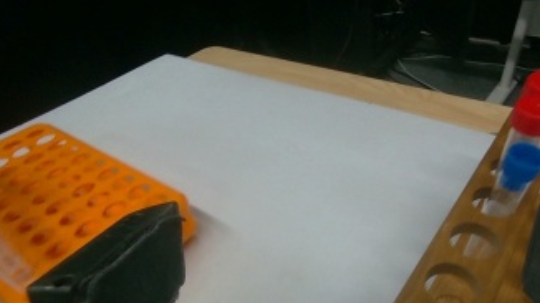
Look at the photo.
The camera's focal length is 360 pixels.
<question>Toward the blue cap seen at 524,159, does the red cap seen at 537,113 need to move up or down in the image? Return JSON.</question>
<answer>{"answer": "down"}</answer>
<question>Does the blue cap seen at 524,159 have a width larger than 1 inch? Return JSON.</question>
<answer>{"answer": false}</answer>
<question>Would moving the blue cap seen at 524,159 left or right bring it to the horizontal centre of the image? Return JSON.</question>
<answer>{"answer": "left"}</answer>
